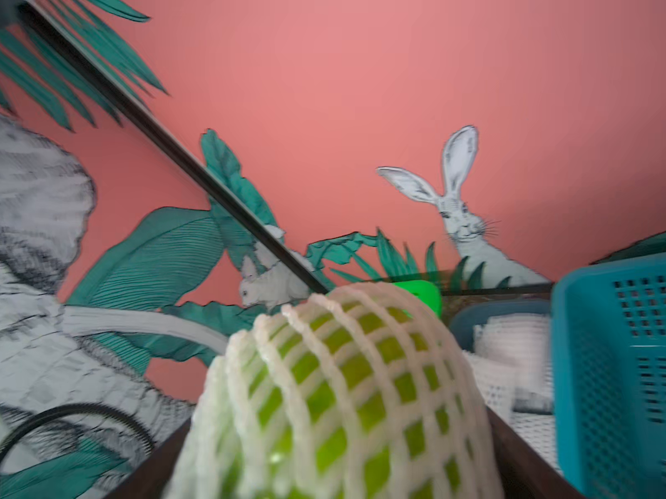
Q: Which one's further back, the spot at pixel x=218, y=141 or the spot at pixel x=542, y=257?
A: the spot at pixel x=218, y=141
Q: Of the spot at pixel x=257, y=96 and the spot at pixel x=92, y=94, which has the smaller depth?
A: the spot at pixel x=257, y=96
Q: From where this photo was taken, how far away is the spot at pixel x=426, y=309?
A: roughly 7.7 cm
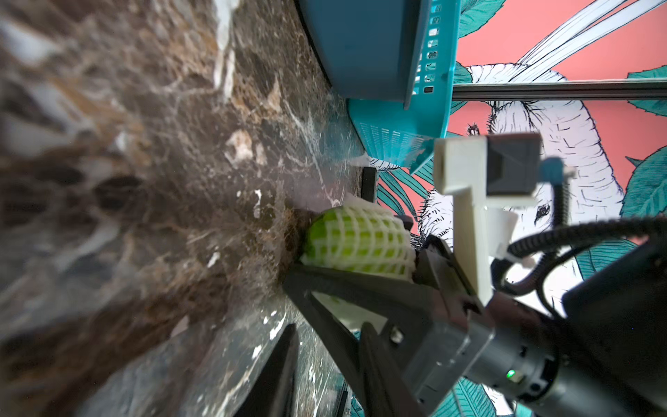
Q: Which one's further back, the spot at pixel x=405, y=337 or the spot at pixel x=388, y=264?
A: the spot at pixel x=388, y=264
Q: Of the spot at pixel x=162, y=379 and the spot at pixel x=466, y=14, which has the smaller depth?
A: the spot at pixel x=162, y=379
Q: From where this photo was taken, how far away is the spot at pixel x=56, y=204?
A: roughly 4.1 cm
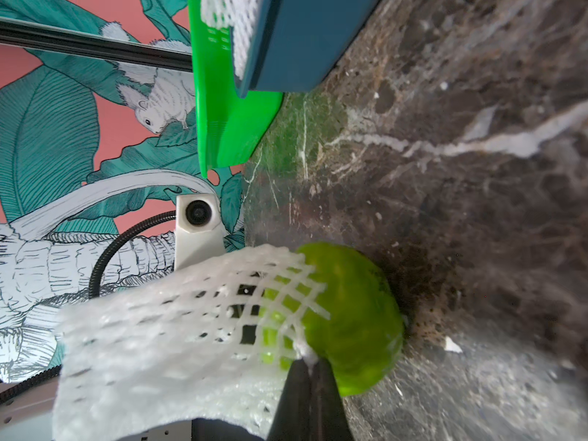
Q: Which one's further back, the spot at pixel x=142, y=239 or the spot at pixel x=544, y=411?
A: the spot at pixel x=142, y=239
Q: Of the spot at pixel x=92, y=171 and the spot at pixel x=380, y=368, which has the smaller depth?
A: the spot at pixel x=380, y=368
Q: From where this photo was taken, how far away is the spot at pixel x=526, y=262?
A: roughly 7.5 cm
